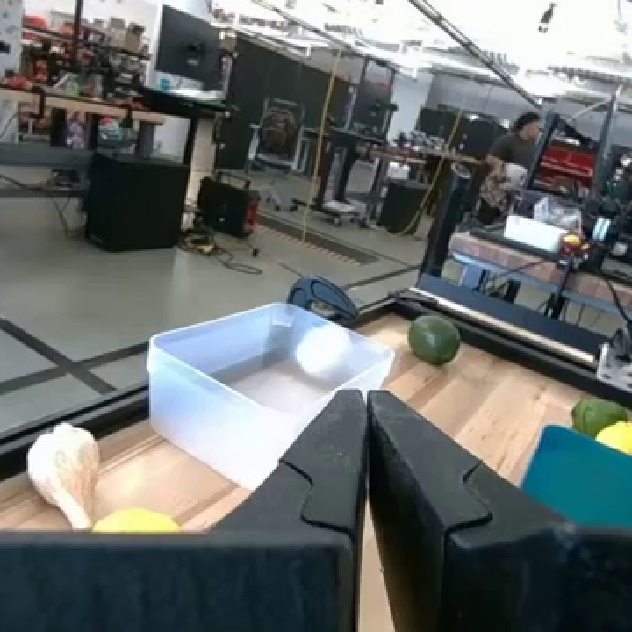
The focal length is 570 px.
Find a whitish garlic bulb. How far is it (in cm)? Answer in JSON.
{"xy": [62, 459], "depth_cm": 31.9}
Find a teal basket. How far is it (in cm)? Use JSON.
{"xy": [604, 488], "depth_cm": 42.0}
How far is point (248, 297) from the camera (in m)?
3.477
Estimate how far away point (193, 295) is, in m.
3.295
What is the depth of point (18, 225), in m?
3.676
